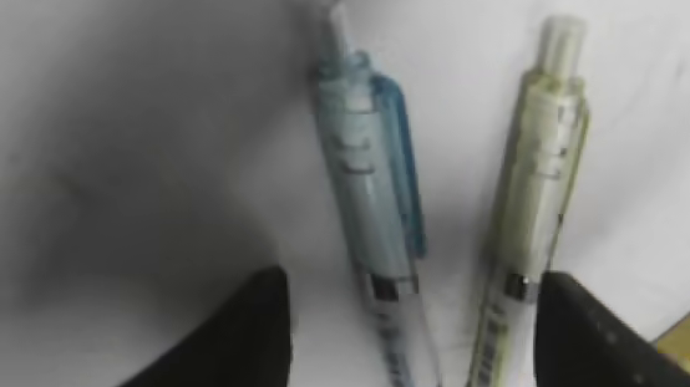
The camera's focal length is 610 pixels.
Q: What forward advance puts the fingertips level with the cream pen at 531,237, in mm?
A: Estimated 9 millimeters.
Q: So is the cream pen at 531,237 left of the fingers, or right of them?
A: Going by the photo, right.
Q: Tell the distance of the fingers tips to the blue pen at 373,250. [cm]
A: That's about 1.6 centimeters.
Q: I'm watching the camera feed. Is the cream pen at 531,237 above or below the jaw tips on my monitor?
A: In the frame, the cream pen at 531,237 is above the jaw tips.
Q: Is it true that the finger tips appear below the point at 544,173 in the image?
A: Yes.
